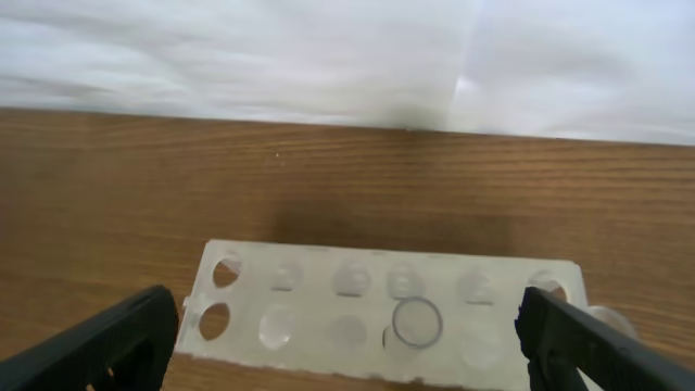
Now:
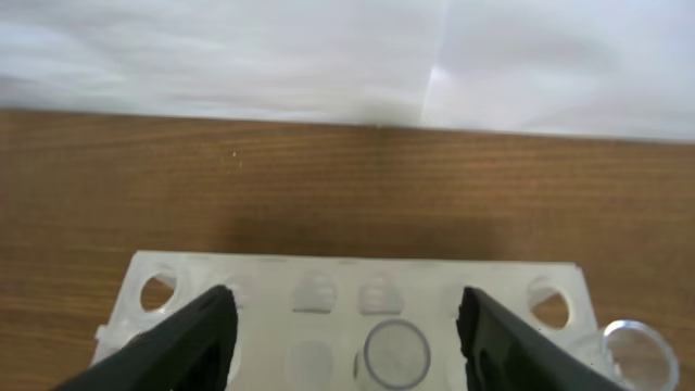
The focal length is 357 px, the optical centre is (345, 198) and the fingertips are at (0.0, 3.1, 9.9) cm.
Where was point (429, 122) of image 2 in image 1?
[455, 126]
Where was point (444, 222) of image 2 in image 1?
[466, 219]
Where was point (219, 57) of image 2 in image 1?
[267, 68]
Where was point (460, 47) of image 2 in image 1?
[484, 58]
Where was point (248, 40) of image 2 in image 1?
[293, 54]
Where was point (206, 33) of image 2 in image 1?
[257, 48]
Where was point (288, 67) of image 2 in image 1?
[327, 77]
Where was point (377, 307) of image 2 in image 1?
[404, 292]
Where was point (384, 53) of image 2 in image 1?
[414, 65]
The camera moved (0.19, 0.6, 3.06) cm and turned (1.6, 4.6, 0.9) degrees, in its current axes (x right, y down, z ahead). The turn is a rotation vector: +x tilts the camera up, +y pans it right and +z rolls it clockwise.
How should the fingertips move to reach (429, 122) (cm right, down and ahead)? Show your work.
In image 1: (455, 126)
Lens distortion: small
Corrected for the turn = (455, 126) rotated by (-1.6, -4.6, -0.9) degrees = (423, 136)
Shift in y = 136 - 122 = 14 px
Pixels from centre = 136 - 198 = -62 px
Depth = (focal length * move down - pixels from centre * move ahead) / shift = (357 * 0.6 - (-62) * 3.06) / 14 = (214.2 - (-189.72)) / 14 = 403.92 / 14 = 28.9 cm
Right of the camera = (x - centre x) * depth / focal length = (429 - 345) * 28.9 / 357 = 6.8 cm
Down from the camera = (y - centre y) * depth / focal length = (122 - 198) * 28.9 / 357 = -6.2 cm
From the fingertips = (right, down, depth) - fingertips = (6.8, -6.2, 28.9) - (0.0, 3.1, 9.9) = (6.8, -9.3, 19.0) cm
Between the fingers? no
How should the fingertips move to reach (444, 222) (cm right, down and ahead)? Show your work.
In image 1: (466, 219)
Lens distortion: small
Corrected for the turn = (466, 219) rotated by (-1.6, -4.6, -0.9) degrees = (435, 227)
Shift in x = 435 - 444 = -9 px, too small to triangulate
Depth by eye: about 24.9 cm
Right of the camera = (x - centre x) * depth / focal length = (444 - 345) * 24.9 / 357 = 6.9 cm
Down from the camera = (y - centre y) * depth / focal length = (222 - 198) * 24.9 / 357 = 1.7 cm
From the fingertips = (right, down, depth) - fingertips = (6.9, 1.7, 24.9) - (0.0, 3.1, 9.9) = (6.9, -1.4, 15.0) cm
Between the fingers? no
